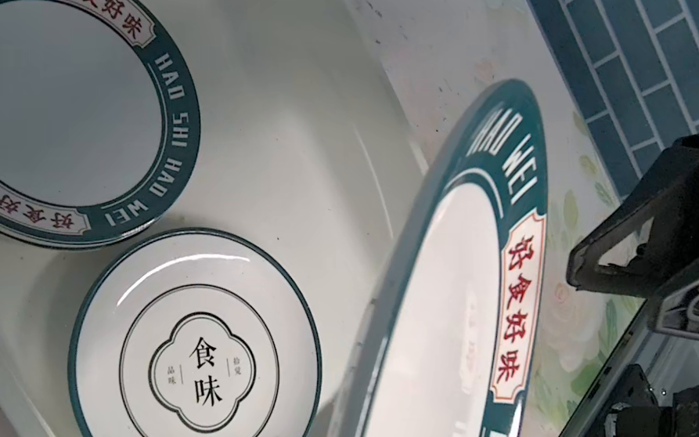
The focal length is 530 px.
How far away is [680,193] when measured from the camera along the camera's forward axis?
23.6 centimetres

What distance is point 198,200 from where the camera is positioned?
40.7 cm

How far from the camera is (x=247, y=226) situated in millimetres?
426

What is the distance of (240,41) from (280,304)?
0.688 ft

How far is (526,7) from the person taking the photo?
77.5 centimetres

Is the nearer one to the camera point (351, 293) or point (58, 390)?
point (58, 390)

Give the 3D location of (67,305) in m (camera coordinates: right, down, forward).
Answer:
(-0.185, 0.054, 0.325)

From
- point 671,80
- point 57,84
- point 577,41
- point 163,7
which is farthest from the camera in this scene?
point 577,41

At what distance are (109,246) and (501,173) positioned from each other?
0.285m

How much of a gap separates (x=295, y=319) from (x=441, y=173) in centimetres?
31.4

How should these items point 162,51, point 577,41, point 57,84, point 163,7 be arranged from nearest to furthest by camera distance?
1. point 57,84
2. point 162,51
3. point 163,7
4. point 577,41

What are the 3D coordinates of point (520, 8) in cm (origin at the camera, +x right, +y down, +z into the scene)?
(21.9, -24.7, 76.4)

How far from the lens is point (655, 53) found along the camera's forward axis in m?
0.776

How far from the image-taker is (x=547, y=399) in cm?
59.6

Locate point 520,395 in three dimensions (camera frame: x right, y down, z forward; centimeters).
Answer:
(6.8, 6.8, 21.2)

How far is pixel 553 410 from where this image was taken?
23.45 inches

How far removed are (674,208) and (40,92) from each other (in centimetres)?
36.0

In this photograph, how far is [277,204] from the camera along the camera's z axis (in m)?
0.448

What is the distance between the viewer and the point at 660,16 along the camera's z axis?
0.760m

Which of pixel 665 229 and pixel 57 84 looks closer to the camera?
pixel 665 229

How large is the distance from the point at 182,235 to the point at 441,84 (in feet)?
1.218

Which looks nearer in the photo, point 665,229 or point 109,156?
point 665,229

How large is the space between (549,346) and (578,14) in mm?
452
